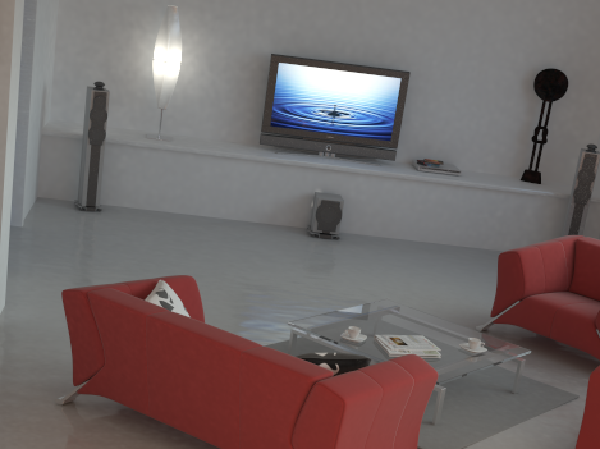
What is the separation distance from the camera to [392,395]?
17.5ft

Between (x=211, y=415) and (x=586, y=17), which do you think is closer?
(x=211, y=415)

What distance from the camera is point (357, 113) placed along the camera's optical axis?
11255 mm

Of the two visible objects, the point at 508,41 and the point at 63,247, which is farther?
the point at 508,41

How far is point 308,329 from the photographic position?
7121mm

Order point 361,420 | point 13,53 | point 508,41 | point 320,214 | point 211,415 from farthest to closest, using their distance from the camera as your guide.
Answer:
point 508,41 → point 320,214 → point 13,53 → point 211,415 → point 361,420

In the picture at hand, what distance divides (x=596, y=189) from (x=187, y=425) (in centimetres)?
711

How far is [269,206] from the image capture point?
11.0 m

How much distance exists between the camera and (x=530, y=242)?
1135 cm

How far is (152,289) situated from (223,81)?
212 inches

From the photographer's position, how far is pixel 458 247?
1123cm

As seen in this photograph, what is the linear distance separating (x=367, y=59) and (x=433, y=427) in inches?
219

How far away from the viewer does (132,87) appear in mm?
11232

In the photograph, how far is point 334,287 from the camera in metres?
9.22

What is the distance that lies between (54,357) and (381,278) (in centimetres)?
364

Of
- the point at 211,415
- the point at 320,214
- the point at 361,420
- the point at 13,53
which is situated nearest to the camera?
the point at 361,420

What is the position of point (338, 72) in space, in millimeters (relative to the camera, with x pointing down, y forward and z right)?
(-1456, 11141, 365)

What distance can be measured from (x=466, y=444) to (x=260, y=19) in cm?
592

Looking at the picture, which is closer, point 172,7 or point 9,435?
point 9,435

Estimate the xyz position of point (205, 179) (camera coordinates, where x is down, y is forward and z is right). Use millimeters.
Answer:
(-423, 10907, -907)

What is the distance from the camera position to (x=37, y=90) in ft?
32.8

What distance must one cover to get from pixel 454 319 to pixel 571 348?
90 cm

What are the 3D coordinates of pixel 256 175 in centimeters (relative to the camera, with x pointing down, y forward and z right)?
(-46, 1094, -42)
